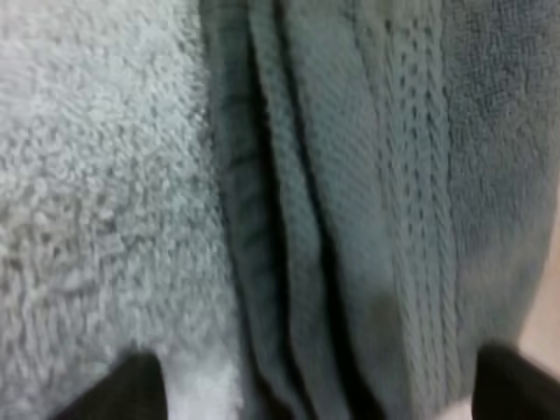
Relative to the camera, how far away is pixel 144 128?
0.339ft

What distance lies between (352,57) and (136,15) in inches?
1.60

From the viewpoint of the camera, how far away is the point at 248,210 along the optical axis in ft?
0.337

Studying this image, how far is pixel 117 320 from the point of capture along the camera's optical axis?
0.107 metres

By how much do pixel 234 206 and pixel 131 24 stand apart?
38mm

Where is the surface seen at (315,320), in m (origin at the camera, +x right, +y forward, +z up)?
(0.005, 0.110, -0.021)

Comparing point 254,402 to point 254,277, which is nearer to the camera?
point 254,277

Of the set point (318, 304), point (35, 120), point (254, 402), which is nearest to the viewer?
point (35, 120)

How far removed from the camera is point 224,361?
5.20 inches

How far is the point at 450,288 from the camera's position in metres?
0.135

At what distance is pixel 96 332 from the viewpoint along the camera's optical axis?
0.342 feet

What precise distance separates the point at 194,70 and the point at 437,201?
0.063 meters

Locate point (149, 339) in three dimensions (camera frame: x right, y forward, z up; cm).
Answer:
(-3.0, 11.4, -2.6)

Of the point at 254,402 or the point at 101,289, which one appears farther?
the point at 254,402

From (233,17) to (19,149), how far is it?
0.042 metres

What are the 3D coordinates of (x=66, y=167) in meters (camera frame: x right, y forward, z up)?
(-0.039, 0.093, 0.009)

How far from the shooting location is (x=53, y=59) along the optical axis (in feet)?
0.289

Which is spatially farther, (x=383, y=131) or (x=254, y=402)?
(x=254, y=402)

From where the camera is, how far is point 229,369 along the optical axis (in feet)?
0.435

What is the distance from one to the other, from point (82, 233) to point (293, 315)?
43 millimetres

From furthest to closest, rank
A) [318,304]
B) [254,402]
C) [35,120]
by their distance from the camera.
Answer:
[254,402] > [318,304] > [35,120]

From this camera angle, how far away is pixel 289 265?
0.106m
